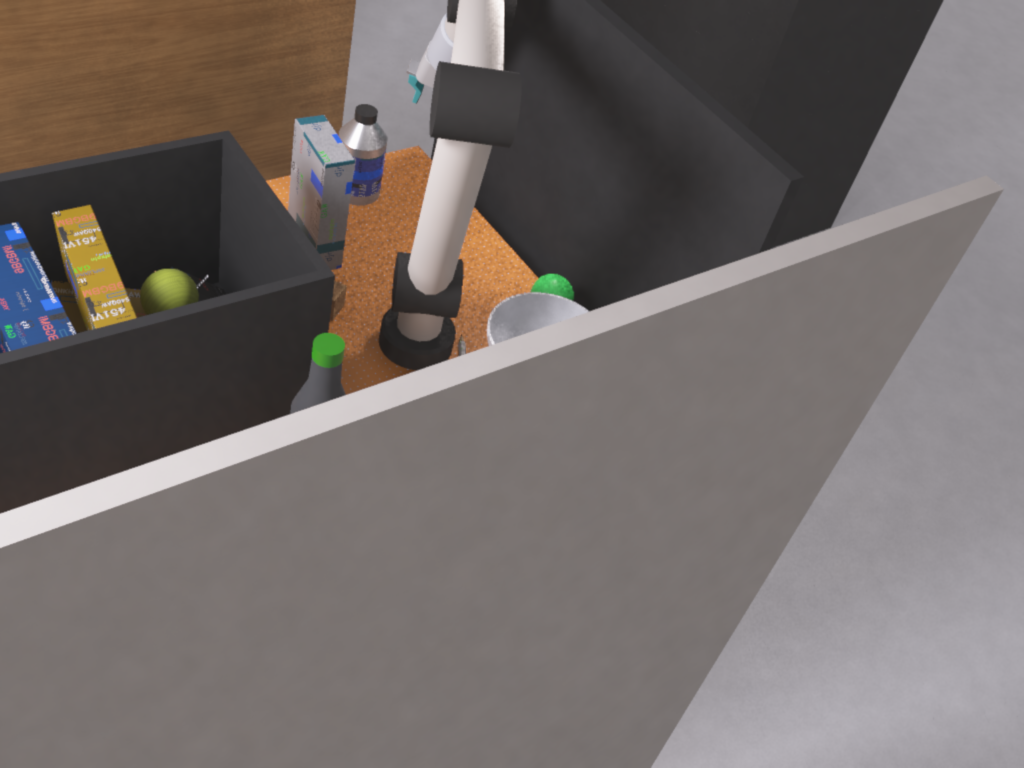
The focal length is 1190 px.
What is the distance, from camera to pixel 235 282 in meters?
1.438

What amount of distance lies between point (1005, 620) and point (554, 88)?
158.6 centimetres

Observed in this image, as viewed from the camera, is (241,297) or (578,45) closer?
(241,297)

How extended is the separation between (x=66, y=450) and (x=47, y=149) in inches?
26.93

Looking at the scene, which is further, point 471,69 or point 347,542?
point 471,69

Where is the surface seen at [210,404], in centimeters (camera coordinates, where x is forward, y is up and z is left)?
(125.1, -2.1, 31.6)

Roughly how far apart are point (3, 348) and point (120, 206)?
238mm

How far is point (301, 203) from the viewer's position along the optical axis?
1.518 metres

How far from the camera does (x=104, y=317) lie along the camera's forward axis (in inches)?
45.66

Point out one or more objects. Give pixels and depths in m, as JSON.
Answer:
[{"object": "box", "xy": [91, 269], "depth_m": 1.201}]

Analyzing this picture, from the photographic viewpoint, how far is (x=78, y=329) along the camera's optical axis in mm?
1262

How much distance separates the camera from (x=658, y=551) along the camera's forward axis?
115.0 centimetres

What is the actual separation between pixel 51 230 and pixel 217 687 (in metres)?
0.668

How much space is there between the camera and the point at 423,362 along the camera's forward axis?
4.733 feet

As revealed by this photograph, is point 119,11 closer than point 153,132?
Yes

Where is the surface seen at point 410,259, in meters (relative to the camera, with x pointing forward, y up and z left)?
(1.358, 0.142, 0.115)

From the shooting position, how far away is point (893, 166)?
357.6cm

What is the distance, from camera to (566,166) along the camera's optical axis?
5.094 ft
